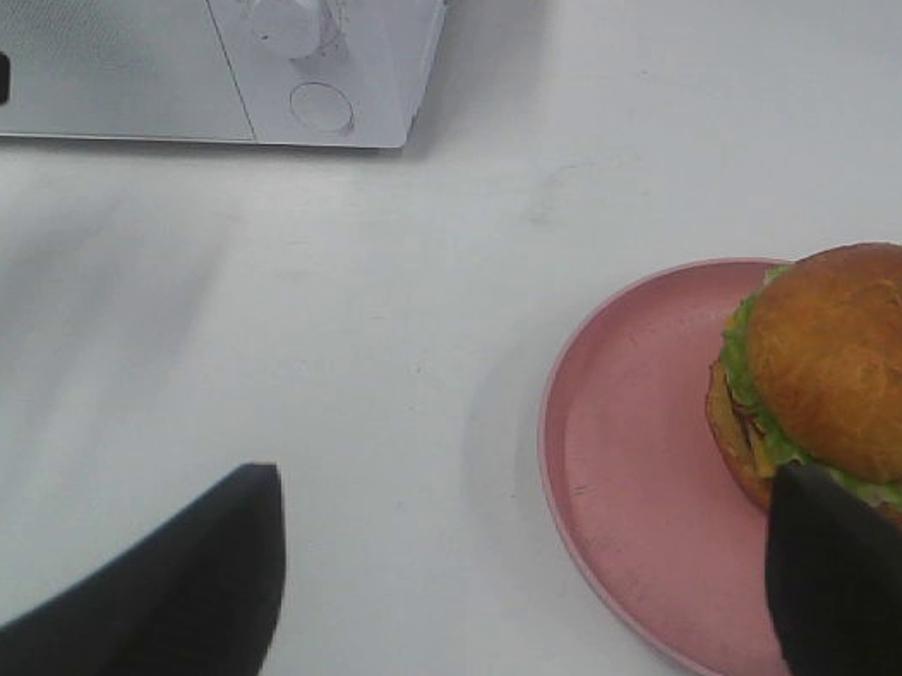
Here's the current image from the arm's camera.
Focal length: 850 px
The TCP must translate sideways to align with the burger @ <880, 371>, by 13.2cm right.
The TCP must translate sideways to align with the pink plate @ <630, 507>, by 5.0cm right.
Ignoring sideways offset, the pink plate @ <630, 507> is ahead of the fingertips along the tool axis by 21.9cm.
